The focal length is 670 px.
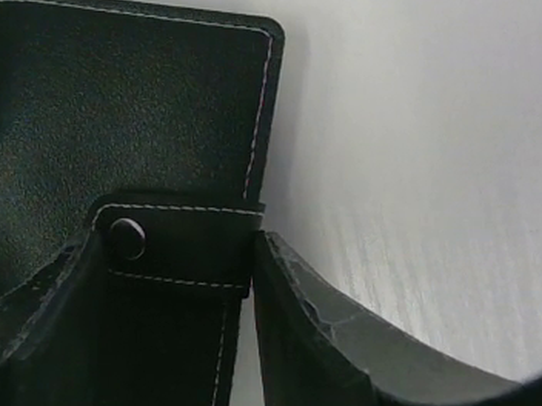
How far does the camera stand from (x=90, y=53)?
153 millimetres

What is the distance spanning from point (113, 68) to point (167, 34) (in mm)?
15

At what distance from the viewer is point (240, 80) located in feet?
0.50

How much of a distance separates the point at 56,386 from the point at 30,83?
0.09m

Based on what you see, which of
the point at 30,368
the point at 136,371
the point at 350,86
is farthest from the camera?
the point at 350,86

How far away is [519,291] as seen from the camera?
0.17 m

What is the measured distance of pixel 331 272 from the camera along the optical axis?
16.7cm

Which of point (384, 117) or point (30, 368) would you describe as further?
point (384, 117)

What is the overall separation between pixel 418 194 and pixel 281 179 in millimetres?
33

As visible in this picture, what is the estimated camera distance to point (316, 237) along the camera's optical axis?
167mm

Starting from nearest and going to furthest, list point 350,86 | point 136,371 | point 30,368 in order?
point 30,368 → point 136,371 → point 350,86

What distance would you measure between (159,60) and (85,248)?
5.0 cm

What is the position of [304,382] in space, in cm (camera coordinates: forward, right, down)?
(8.5, 0.4, 2.2)

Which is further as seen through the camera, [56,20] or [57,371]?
[56,20]

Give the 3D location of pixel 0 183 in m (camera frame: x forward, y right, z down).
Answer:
(0.152, -0.064, -0.005)

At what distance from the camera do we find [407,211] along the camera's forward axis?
0.551 ft

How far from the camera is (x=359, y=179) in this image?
168 millimetres

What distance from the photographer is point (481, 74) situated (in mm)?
171

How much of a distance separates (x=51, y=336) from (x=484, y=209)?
115mm

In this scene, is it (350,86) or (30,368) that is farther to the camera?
(350,86)

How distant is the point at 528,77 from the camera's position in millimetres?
171

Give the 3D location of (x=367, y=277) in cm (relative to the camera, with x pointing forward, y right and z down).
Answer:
(16.7, 2.2, 1.8)
